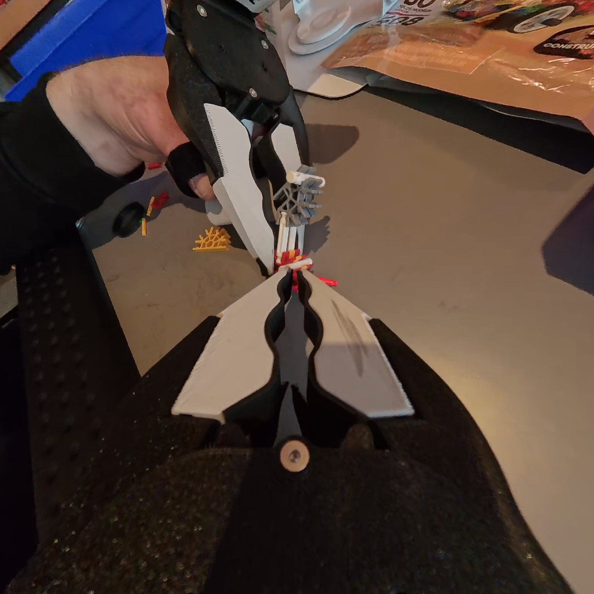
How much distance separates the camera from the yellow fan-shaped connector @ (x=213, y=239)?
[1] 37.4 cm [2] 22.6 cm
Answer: 2
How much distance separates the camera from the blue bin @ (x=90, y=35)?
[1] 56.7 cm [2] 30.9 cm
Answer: 2
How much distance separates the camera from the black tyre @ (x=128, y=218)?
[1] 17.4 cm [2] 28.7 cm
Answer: 2
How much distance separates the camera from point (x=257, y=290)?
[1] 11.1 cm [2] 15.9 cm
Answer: 1
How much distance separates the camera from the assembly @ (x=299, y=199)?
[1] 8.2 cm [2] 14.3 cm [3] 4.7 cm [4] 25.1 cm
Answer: 2
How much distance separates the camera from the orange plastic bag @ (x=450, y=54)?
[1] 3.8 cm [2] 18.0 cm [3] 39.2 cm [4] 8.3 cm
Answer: 2
